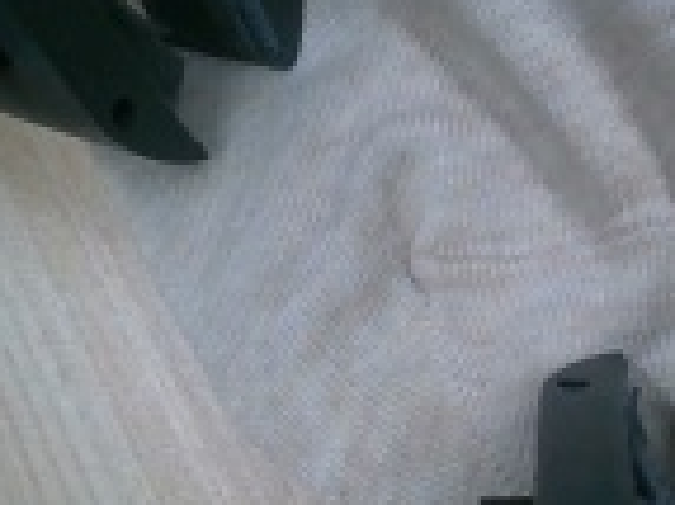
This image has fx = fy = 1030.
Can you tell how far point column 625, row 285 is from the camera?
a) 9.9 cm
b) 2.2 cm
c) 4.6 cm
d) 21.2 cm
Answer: a)
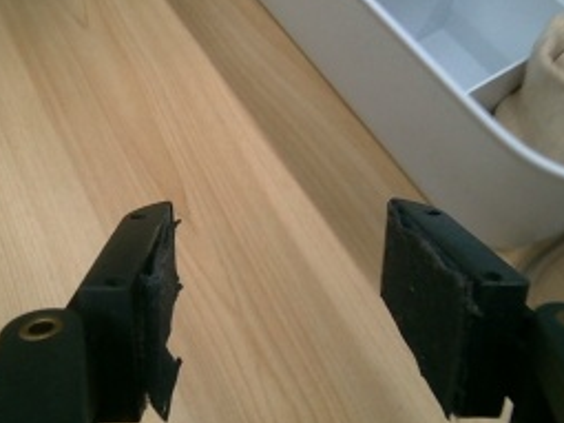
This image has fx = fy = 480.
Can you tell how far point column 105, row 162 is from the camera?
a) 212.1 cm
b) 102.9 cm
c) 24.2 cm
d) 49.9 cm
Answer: c)
